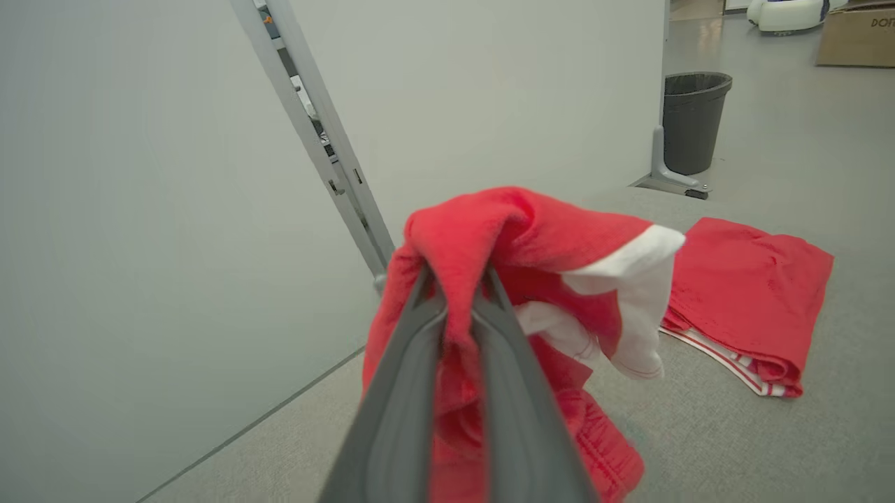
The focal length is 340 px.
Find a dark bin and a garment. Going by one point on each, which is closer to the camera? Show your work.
Dark bin: at (688, 128), depth ≈ 114.9 cm
Garment: at (750, 273), depth ≈ 37.8 cm
Depths: 37.8 < 114.9
Answer: garment
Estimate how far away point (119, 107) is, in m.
0.490
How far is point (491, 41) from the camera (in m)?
0.759
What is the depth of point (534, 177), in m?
0.977
